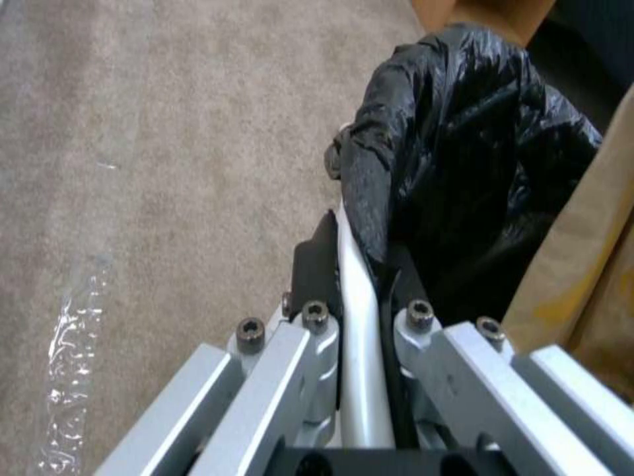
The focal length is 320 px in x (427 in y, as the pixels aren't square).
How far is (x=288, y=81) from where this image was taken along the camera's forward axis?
0.764m

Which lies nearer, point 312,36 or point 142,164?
point 142,164

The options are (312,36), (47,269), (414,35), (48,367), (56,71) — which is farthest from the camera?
(414,35)

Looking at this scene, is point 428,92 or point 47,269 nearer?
point 428,92

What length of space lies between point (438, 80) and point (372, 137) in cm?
4.2

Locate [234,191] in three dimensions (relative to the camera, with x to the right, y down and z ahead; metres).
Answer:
(-0.147, -0.062, 0.575)

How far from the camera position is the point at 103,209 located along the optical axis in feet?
1.587

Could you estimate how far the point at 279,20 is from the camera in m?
0.869

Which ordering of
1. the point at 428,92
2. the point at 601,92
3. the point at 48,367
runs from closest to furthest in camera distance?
the point at 428,92, the point at 48,367, the point at 601,92

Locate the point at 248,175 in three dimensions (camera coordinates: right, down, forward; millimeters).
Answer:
(-127, -87, 600)

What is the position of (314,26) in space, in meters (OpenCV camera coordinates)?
(-0.006, -0.452, 0.915)

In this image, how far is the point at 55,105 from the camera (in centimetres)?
53.7

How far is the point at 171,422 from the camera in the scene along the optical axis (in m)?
0.064

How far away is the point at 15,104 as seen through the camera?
0.515 m

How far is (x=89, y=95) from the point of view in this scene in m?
0.568

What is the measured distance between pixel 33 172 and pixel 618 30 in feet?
4.891

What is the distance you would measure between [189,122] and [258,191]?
17.0cm

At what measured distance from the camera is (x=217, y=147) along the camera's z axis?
1.994ft

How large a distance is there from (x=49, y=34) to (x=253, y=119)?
1.281 ft

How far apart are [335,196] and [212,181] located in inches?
9.21

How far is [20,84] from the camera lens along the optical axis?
21.00 inches

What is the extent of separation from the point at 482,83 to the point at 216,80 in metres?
0.640
